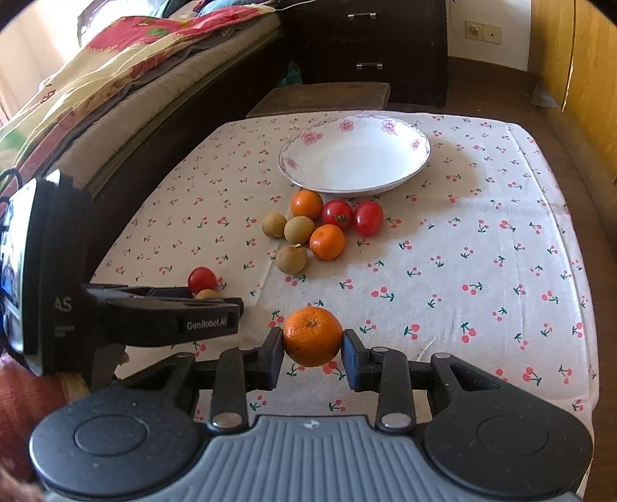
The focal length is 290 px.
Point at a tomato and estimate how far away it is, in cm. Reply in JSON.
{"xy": [337, 213], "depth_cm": 26.9}
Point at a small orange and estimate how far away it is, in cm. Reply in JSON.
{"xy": [311, 331], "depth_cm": 13.2}
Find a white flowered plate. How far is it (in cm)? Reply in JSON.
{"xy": [350, 155], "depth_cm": 35.3}
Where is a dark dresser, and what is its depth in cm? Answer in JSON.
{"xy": [395, 42], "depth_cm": 70.6}
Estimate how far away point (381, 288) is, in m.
0.24
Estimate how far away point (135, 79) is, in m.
0.37
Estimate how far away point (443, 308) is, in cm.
21.6
